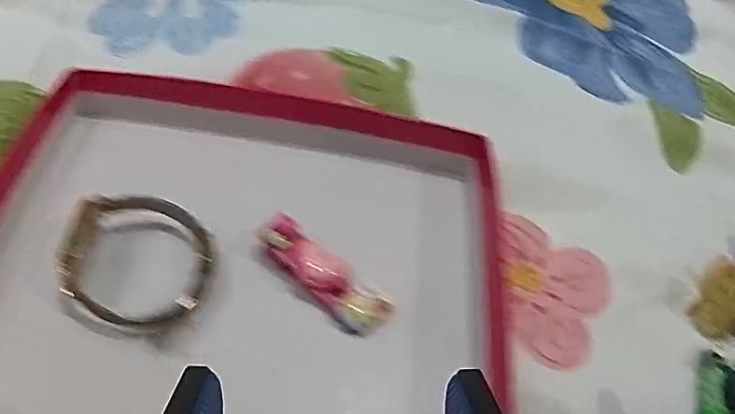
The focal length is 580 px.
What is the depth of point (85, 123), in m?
0.262
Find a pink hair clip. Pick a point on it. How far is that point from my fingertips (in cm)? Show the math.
Where the fingertips would meet: at (331, 387), depth ≈ 13.1 cm
Pink hair clip: at (357, 306), depth ≈ 22.3 cm
Forward = object depth - fingertip depth = 22.3 - 13.1 = 9.2 cm
Right of the fingertips ≈ 1.0 cm
Down from the fingertips ≈ -0.8 cm
Total distance = √(forward² + right² + down²) = √(9.2² + 1.0² + (-0.8)²) = 9.3 cm
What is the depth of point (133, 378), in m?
0.196
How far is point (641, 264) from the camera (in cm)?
27.2
